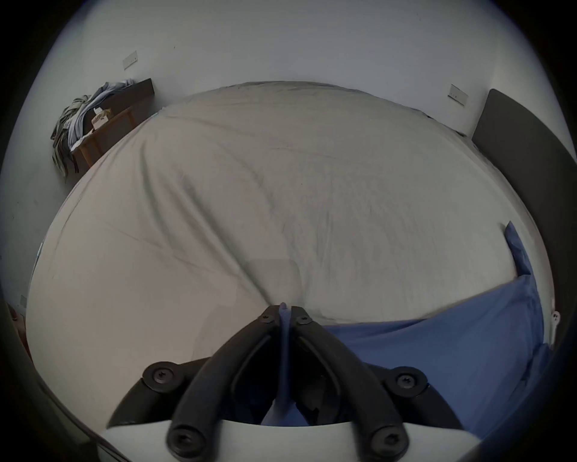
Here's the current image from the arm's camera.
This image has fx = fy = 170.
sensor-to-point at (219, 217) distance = 0.17 m
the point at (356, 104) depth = 0.47 m
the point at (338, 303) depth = 0.12 m
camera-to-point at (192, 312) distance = 0.11 m
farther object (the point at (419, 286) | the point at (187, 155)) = The point at (187, 155)
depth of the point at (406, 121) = 0.43 m
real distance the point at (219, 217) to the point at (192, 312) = 0.10 m
